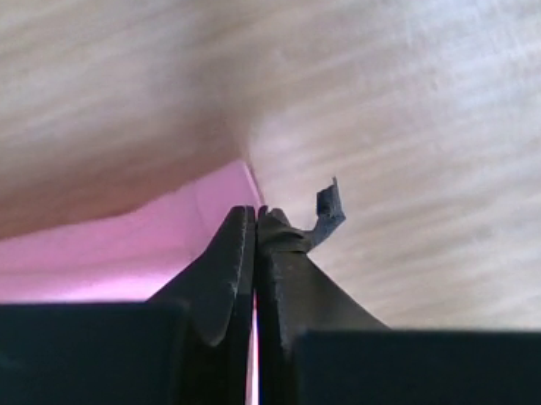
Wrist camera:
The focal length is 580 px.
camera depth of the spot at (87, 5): 16 centimeters
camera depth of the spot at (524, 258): 21 centimeters
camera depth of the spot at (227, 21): 16 centimeters
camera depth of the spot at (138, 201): 20 centimeters
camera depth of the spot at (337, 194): 19 centimeters
